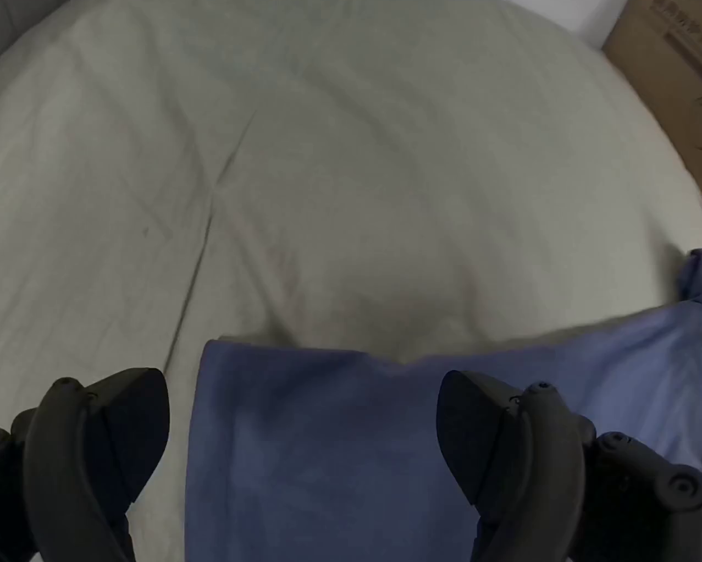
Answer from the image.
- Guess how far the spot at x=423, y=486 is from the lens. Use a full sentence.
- The spot at x=423, y=486 sits 5.3 in from the camera.
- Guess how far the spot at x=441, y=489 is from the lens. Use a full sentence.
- The spot at x=441, y=489 sits 5.3 in from the camera.
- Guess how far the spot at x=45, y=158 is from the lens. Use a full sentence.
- The spot at x=45, y=158 sits 5.9 in from the camera.
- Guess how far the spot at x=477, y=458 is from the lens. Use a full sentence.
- The spot at x=477, y=458 sits 3.0 in from the camera.
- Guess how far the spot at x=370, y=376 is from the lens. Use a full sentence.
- The spot at x=370, y=376 sits 5.8 in from the camera.
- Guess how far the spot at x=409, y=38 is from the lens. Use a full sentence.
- The spot at x=409, y=38 sits 10.8 in from the camera.
